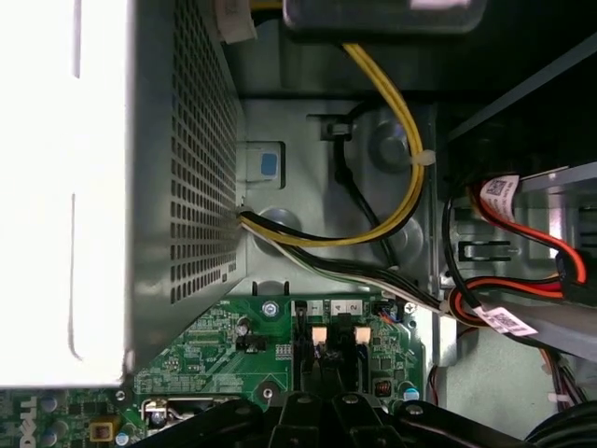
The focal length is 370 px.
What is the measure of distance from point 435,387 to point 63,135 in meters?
0.21

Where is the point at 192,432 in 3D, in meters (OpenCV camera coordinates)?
(-0.025, 0.048, 0.086)

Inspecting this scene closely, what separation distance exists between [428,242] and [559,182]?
0.09 metres

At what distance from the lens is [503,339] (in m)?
0.21

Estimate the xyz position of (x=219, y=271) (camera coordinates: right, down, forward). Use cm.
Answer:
(-2.6, 1.4, 12.3)

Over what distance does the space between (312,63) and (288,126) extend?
4.9 centimetres

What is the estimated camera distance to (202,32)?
3.87 inches

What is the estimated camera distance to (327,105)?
8.19 inches

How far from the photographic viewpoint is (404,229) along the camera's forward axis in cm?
20.6

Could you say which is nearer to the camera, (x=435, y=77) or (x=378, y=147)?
(x=435, y=77)

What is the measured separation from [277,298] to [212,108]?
109mm

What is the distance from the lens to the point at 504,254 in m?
0.20

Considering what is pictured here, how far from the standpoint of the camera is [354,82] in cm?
18.4

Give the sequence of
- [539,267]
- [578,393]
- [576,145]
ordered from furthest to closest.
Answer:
1. [539,267]
2. [578,393]
3. [576,145]

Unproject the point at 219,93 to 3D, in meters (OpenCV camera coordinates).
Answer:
(-0.026, -0.046, 0.125)

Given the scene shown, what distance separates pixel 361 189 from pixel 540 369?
14.8 cm

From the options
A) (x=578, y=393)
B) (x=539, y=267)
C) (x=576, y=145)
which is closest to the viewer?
(x=576, y=145)

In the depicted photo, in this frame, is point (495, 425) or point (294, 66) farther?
point (495, 425)

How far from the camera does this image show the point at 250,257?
0.20 meters

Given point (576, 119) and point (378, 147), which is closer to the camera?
point (576, 119)

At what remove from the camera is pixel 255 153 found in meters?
0.20

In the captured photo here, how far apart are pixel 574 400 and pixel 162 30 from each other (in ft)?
0.64

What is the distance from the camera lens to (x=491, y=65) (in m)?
0.16
